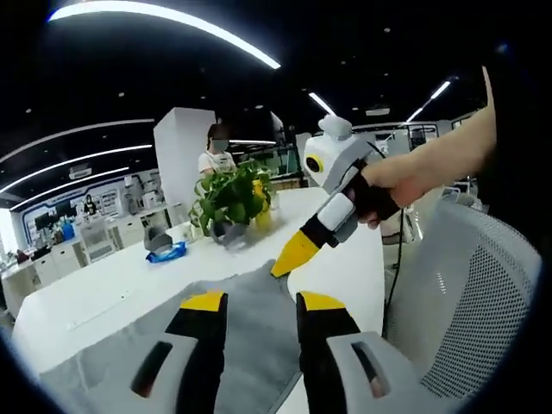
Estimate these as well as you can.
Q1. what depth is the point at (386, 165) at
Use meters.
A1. 0.16

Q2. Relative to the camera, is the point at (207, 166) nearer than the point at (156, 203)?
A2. Yep.

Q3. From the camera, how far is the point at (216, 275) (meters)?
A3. 0.46

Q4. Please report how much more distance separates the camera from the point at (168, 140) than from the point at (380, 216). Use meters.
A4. 2.95

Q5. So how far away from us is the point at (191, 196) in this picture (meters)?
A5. 3.21

